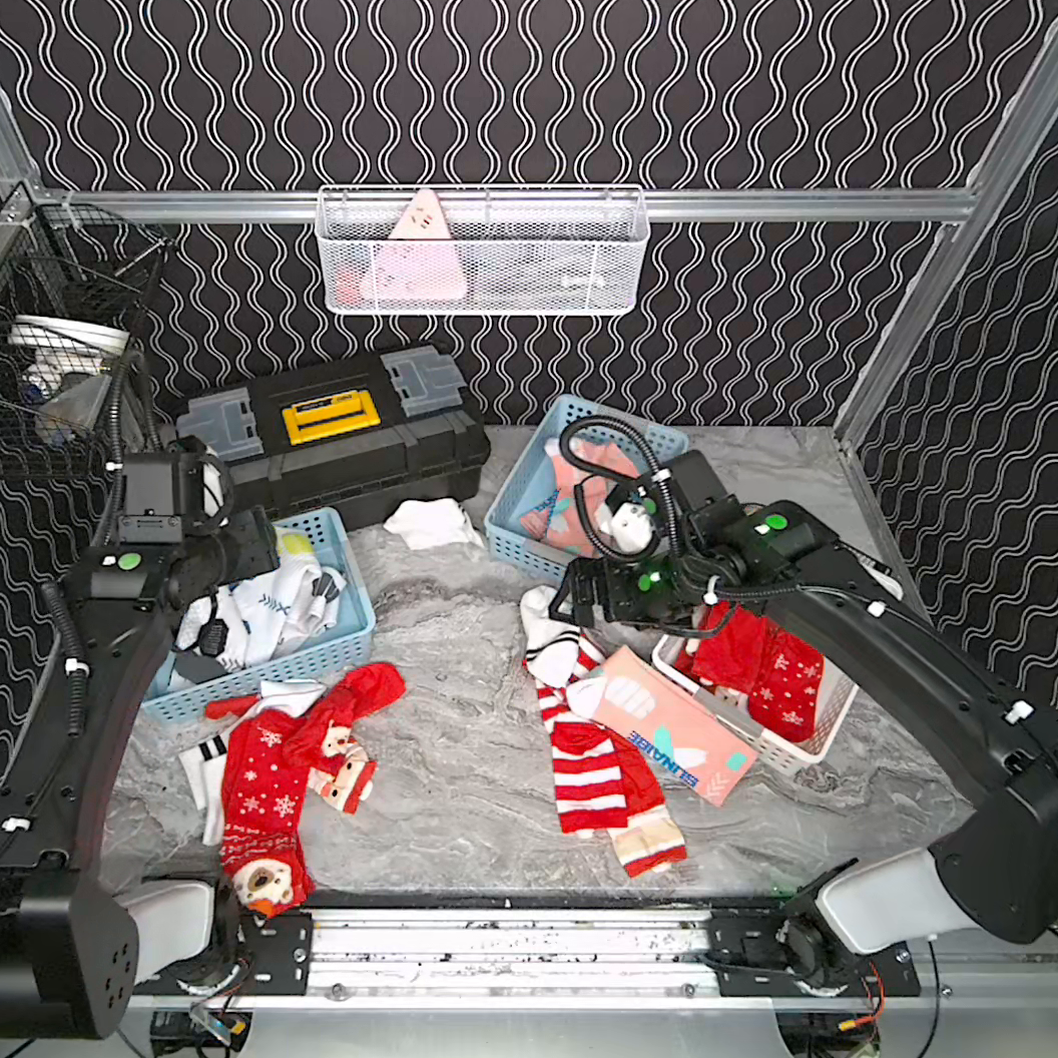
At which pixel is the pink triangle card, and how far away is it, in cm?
(419, 261), 88.2 cm
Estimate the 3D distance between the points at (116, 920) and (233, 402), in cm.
69.8
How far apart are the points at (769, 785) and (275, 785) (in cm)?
57.1
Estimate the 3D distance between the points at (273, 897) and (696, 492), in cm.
58.3
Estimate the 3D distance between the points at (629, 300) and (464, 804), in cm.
64.6
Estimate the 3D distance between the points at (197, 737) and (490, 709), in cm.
35.8
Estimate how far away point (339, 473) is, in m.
0.987
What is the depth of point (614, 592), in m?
0.703
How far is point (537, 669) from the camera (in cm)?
91.2
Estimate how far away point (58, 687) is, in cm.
47.6
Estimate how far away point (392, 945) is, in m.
0.778
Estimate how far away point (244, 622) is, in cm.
93.4
